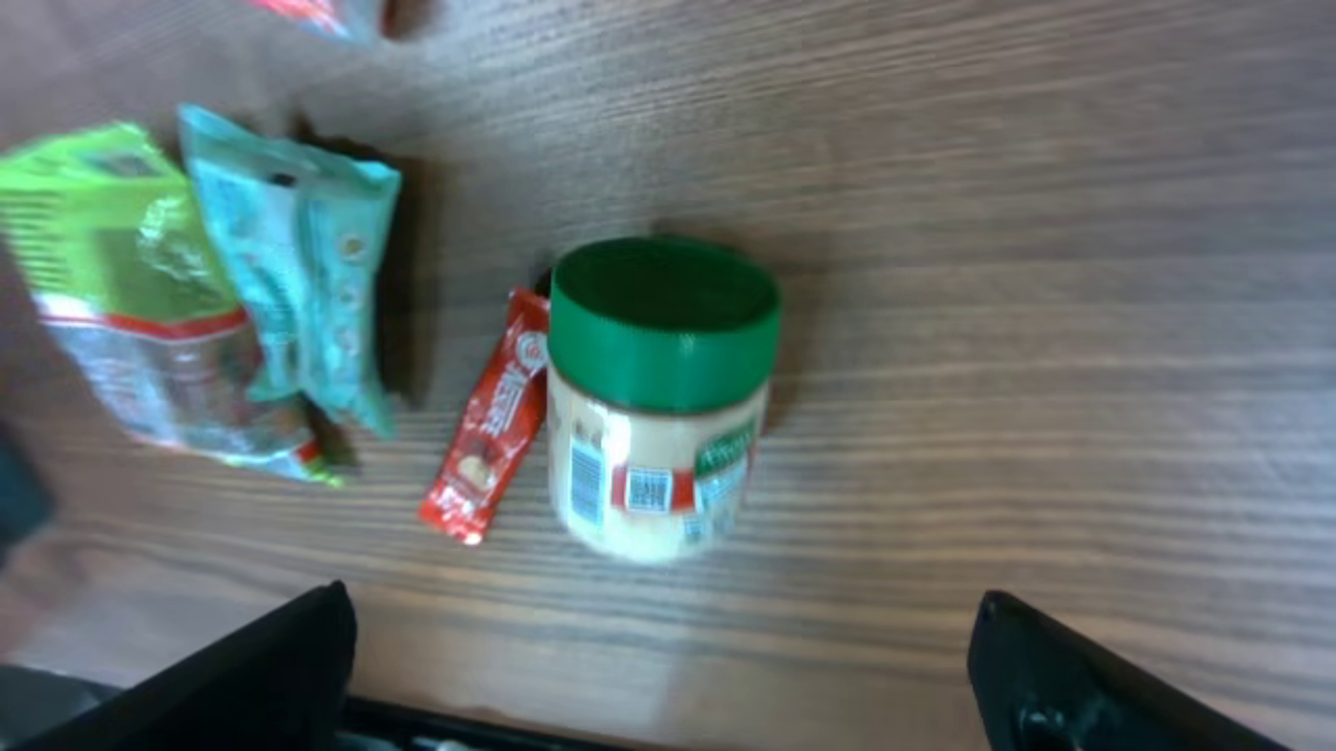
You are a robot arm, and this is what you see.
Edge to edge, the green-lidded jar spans 6.1 centimeters.
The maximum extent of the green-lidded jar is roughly 9.8 centimeters.
